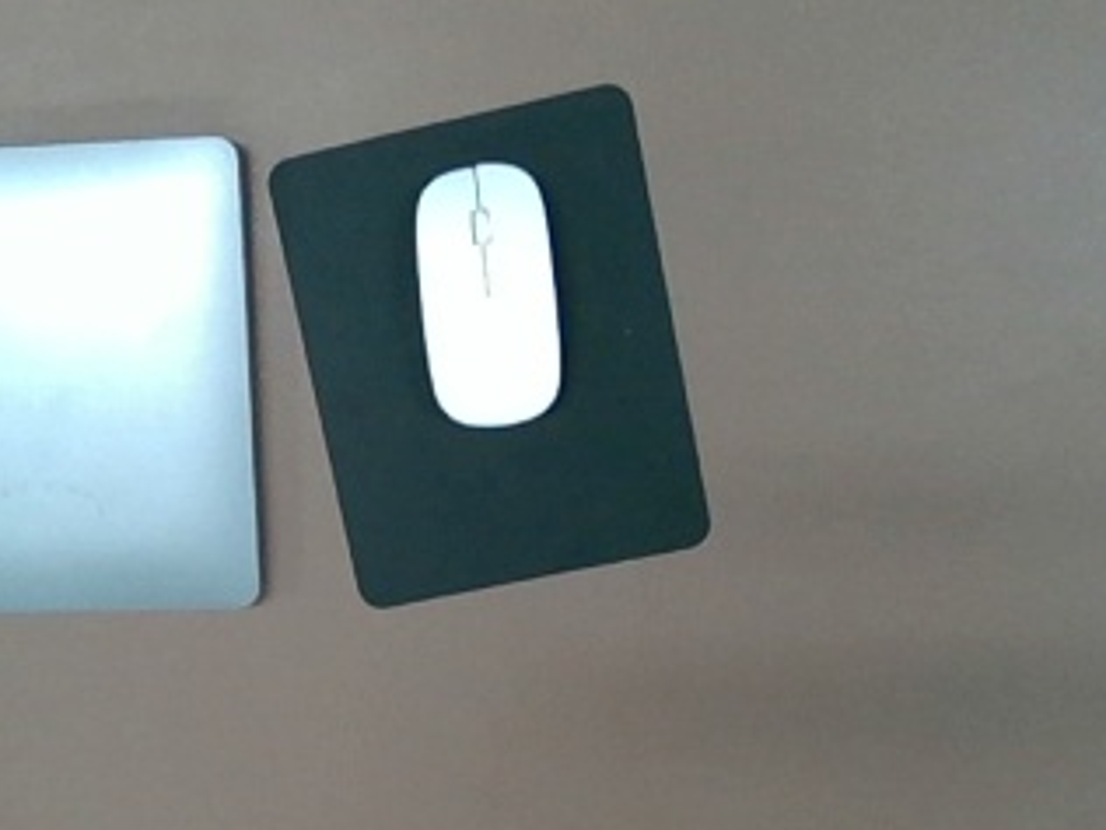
What is the longest dimension of the white mouse?
Roughly 11.1 centimetres at its longest.
Find the true width of the white mouse.
Maybe 5.9 centimetres.
If I'm looking through this camera, how far away is the white mouse?
It's roughly 58.0 centimetres from the lens.
